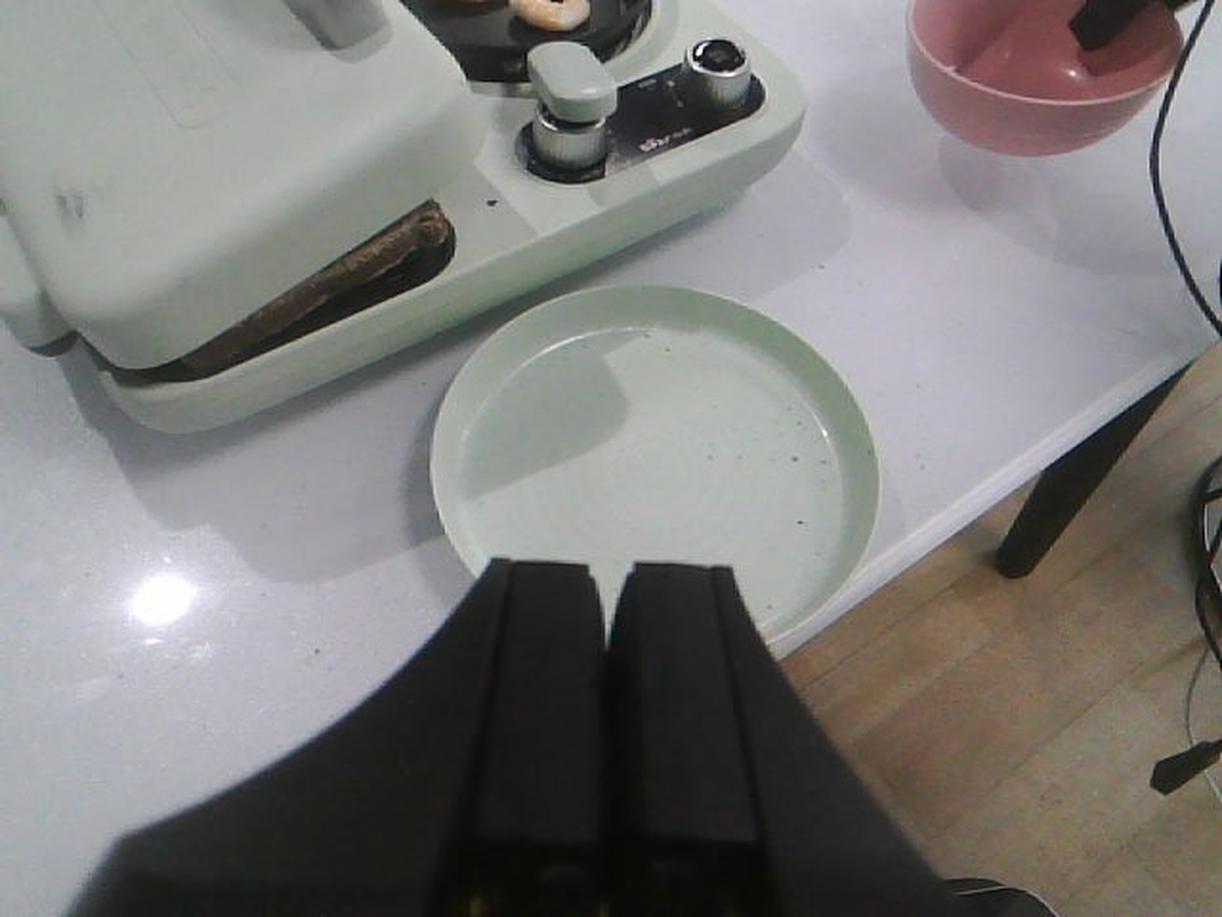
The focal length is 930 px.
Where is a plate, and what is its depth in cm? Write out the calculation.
Pixel: (631, 425)
Edges: (442, 409), (877, 493)
Apparent span = √((877 − 442)² + (493 − 409)²) = 443 px
Actual span ≈ 18.3 cm
Depth = focal length × actual span / apparent span = 930 × 18.3 / 443 = 38.4 cm
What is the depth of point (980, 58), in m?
0.534
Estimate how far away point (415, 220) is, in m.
0.358
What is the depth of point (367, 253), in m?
0.354
